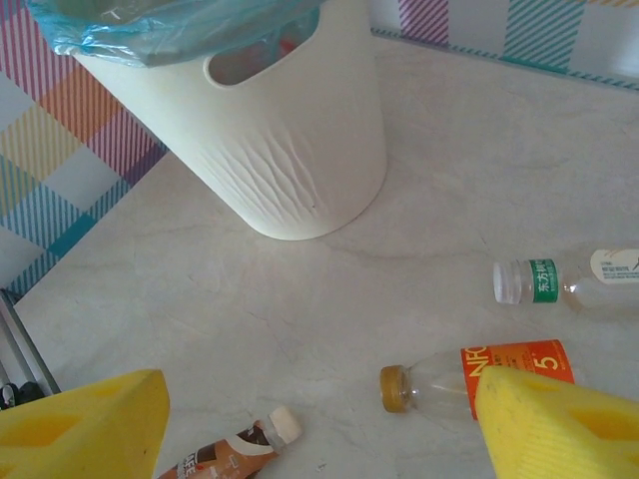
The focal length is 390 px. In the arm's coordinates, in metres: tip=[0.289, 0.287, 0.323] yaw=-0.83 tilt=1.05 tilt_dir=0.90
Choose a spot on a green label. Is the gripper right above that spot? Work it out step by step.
Green label: pixel (544, 281)
Where the gripper would land: (414, 461)
Gap right in the image ~ 0.133 m
Gap up in the image ~ 0.131 m
Image right, in the arm's axes = (cos(yaw), sin(yaw)) = (cos(-0.83), sin(-0.83)) = (0.675, -0.738)
Image up, in the arm's axes = (-sin(yaw), cos(yaw)) = (0.738, 0.675)
Move = gap right * image right + gap up * image up = 0.133 * (0.675, -0.738) + 0.131 * (0.738, 0.675) = (0.186, -0.010) m
Goal = tip + move = (0.289, 0.287) + (0.186, -0.010) = (0.475, 0.277) m
Distance to move = sqrt(0.186**2 + (-0.010)**2) = 0.186 m
Lined up (within 0.02 m)? 0.186 >= 0.02, so no
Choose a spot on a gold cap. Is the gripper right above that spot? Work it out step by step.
Gold cap: pixel (395, 389)
Where the gripper would land: (414, 461)
Gap right in the image ~ -0.006 m
Gap up in the image ~ 0.053 m
Image right, in the arm's axes = (cos(yaw), sin(yaw)) = (cos(-0.83), sin(-0.83)) = (0.675, -0.738)
Image up, in the arm's axes = (-sin(yaw), cos(yaw)) = (0.738, 0.675)
Move = gap right * image right + gap up * image up = -0.006 * (0.675, -0.738) + 0.053 * (0.738, 0.675) = (0.035, 0.040) m
Goal = tip + move = (0.289, 0.287) + (0.035, 0.040) = (0.324, 0.327) m
Distance to move = sqrt(0.035**2 + 0.040**2) = 0.053 m
Lined up (within 0.02 m)? 0.053 >= 0.02, so no
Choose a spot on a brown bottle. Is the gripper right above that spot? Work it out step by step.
Brown bottle: pixel (235, 452)
Where the gripper would land: (414, 461)
Gap right in the image ~ -0.155 m
Gap up in the image ~ 0.007 m
Image right, in the arm's axes = (cos(yaw), sin(yaw)) = (cos(-0.83), sin(-0.83)) = (0.675, -0.738)
Image up, in the arm's axes = (-sin(yaw), cos(yaw)) = (0.738, 0.675)
Move = gap right * image right + gap up * image up = -0.155 * (0.675, -0.738) + 0.007 * (0.738, 0.675) = (-0.099, 0.119) m
Goal = tip + move = (0.289, 0.287) + (-0.099, 0.119) = (0.190, 0.406) m
Distance to move = sqrt((-0.099)**2 + 0.119**2) = 0.155 m
Lined up (within 0.02 m)? 0.155 >= 0.02, so no
